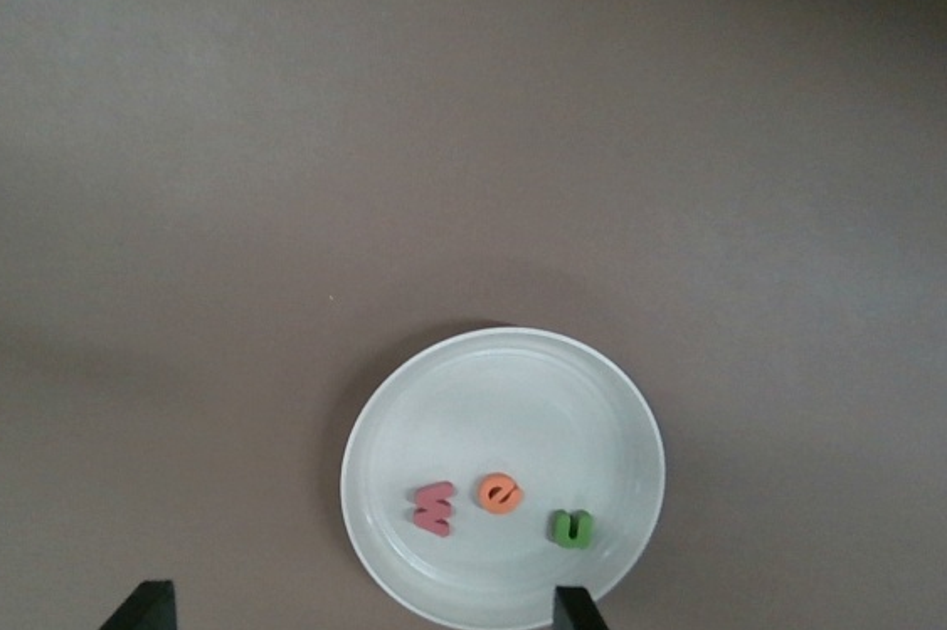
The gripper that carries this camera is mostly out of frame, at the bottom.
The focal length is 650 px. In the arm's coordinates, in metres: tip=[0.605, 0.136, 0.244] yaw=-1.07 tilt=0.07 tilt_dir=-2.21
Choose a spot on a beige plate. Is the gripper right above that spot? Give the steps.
Beige plate: at (518, 393)
Spot straight below the gripper: (379, 399)
Gap right in the picture: about 0.086 m
Gap up in the picture: about -0.003 m
Picture right, in the arm's axes = (cos(yaw), sin(yaw)) = (cos(-1.07), sin(-1.07)) = (0.480, -0.877)
Picture up, in the arm's axes = (-sin(yaw), cos(yaw)) = (0.877, 0.480)
Move = gap right * picture right + gap up * picture up = 0.086 * (0.480, -0.877) + (-0.003) * (0.877, 0.480) = (0.039, -0.077) m
New position = tip + move = (0.605, 0.136) + (0.039, -0.077) = (0.644, 0.059) m
Distance to move = sqrt(0.039^2 + (-0.077)^2) = 0.086 m
Lined up (within 0.02 m)? 0.086 >= 0.02, so no
